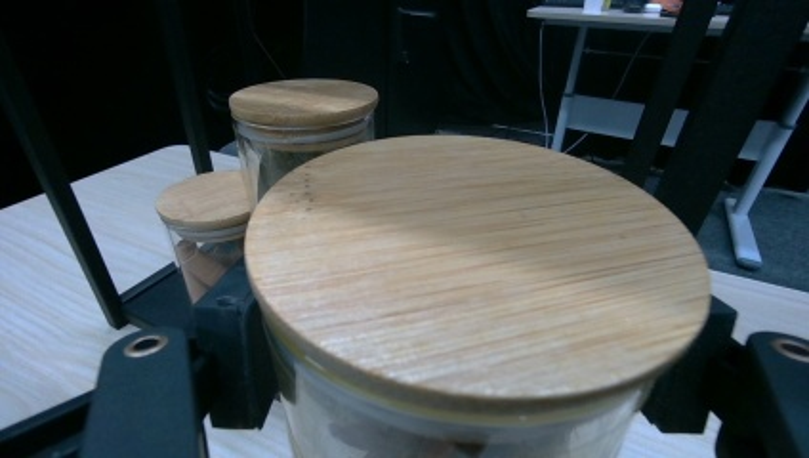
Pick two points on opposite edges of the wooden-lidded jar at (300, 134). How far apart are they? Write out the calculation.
Physical size ≈ 6.0 cm
Edge pixels: (239, 147), (372, 120)
Size in the image = √((372 − 239)² + (147 − 120)²) = 136 px
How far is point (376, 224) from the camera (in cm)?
8.0
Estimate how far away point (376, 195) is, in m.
0.088
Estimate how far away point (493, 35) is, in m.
1.939
